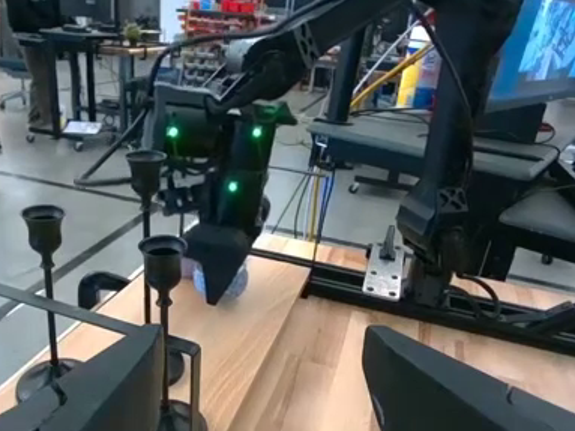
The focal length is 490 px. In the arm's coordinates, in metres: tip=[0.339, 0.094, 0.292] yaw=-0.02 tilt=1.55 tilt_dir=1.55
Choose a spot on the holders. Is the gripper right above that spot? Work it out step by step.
Holders: at (152, 271)
Where the gripper would land: below the picture
Gap right in the picture: about -0.060 m
Gap up in the picture: about 0.264 m
Picture right, in the arm's axes = (cos(yaw), sin(yaw)) = (cos(-0.02), sin(-0.02)) = (1.000, -0.020)
Picture up, in the arm's axes = (-sin(yaw), cos(yaw)) = (0.020, 1.000)
Move = gap right * picture right + gap up * picture up = -0.060 * (1.000, -0.020) + 0.264 * (0.020, 1.000) = (-0.055, 0.265) m
New position = tip + move = (0.339, 0.094) + (-0.055, 0.265) = (0.284, 0.359) m
Length of the move = sqrt((-0.055)^2 + 0.265^2) = 0.271 m
Lined up (within 0.02 m)? 0.271 >= 0.02, so no
